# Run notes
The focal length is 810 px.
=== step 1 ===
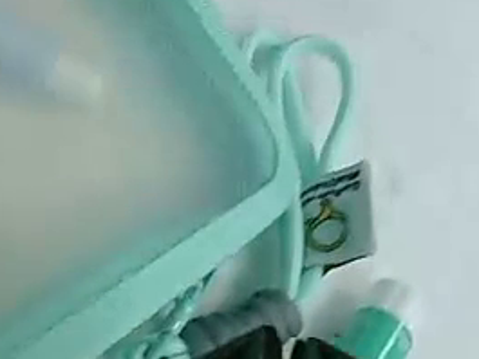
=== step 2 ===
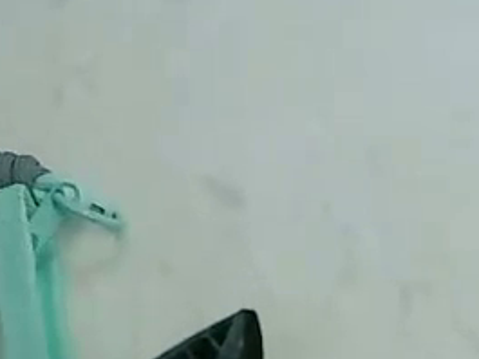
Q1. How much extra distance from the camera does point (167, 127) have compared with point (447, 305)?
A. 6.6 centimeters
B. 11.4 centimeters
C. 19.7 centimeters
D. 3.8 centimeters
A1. D

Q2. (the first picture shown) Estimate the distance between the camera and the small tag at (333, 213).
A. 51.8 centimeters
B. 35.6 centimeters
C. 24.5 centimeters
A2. C

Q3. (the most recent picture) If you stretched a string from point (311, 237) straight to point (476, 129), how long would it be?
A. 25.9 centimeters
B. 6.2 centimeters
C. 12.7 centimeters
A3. B

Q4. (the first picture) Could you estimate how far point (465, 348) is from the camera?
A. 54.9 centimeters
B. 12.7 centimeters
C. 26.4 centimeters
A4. C

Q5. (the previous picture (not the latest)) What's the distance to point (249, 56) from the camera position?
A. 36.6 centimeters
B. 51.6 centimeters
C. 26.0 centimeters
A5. C

